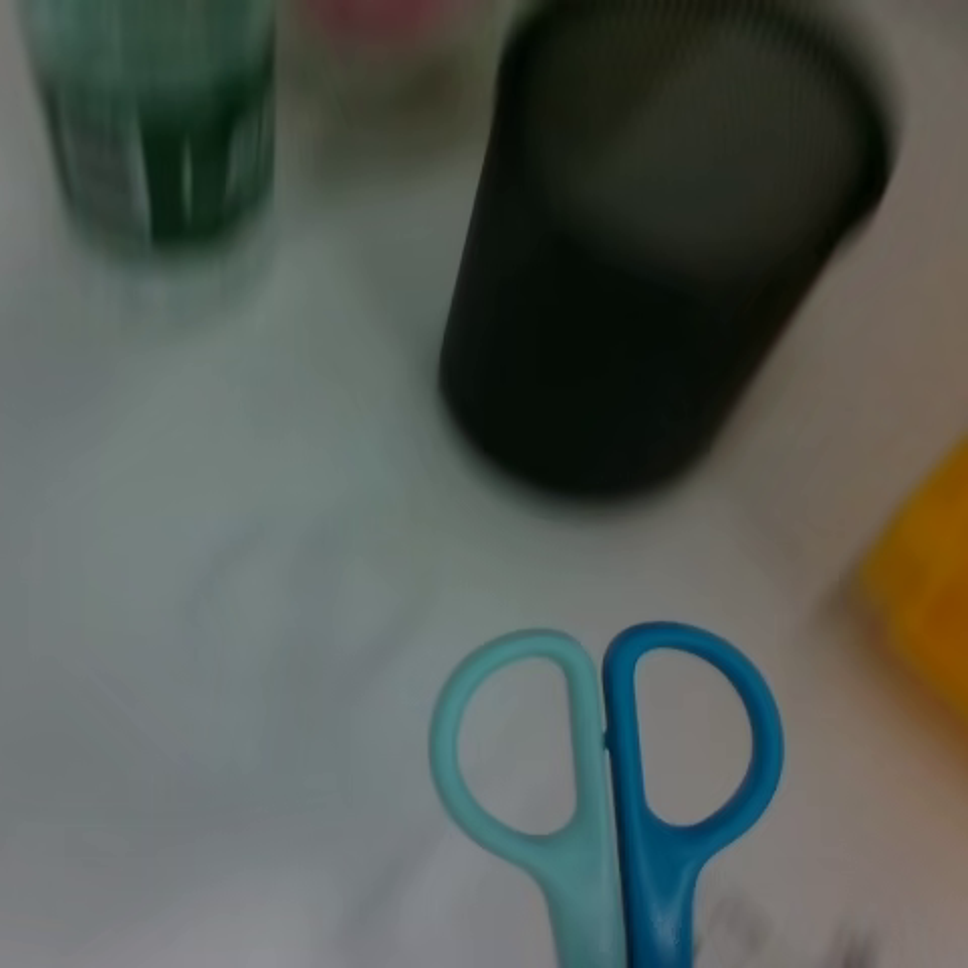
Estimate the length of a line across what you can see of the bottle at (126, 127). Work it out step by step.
Real size ≈ 5.5 cm
Edge pixels: (47, 127), (273, 127)
Apparent size = 273 - 47 = 226 px
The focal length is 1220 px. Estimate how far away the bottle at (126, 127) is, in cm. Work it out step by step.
Depth = focal length × real size / apparent size = 1220 × 5.5 / 226 = 29.7 cm
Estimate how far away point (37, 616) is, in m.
0.31
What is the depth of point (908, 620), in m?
0.28
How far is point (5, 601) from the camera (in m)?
0.31
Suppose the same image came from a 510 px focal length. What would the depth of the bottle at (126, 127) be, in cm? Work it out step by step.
Depth = focal length × real size / apparent size = 510 × 5.5 / 226 = 12.4 cm
